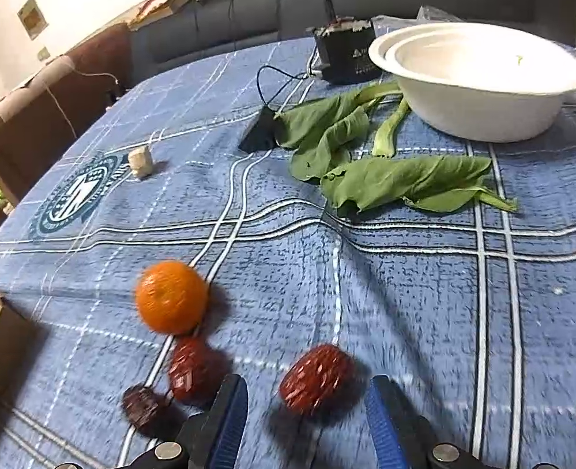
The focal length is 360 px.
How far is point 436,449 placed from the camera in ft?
0.222

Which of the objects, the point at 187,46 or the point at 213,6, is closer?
the point at 213,6

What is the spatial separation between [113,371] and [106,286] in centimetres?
6.5

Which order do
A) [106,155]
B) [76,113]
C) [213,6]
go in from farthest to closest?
[76,113] → [213,6] → [106,155]

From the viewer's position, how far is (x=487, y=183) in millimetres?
167

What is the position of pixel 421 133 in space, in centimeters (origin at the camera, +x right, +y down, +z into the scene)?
(8.6, -6.9, 21.7)

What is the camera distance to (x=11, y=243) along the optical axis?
327mm

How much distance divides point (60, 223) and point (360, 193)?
293 mm

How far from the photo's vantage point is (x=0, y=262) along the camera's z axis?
1.005 feet

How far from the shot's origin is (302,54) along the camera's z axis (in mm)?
409

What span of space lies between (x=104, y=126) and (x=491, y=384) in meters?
0.550

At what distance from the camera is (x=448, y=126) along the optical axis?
19.5cm

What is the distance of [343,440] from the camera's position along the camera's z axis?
106 mm

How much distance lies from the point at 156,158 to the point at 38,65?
2697 millimetres

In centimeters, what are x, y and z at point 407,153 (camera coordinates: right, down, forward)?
(7.1, -5.1, 20.4)

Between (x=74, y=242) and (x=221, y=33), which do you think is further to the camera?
(x=221, y=33)

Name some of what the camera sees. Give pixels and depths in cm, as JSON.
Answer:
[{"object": "red date", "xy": [317, 387], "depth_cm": 11.0}]

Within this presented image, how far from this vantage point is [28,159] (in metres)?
1.159
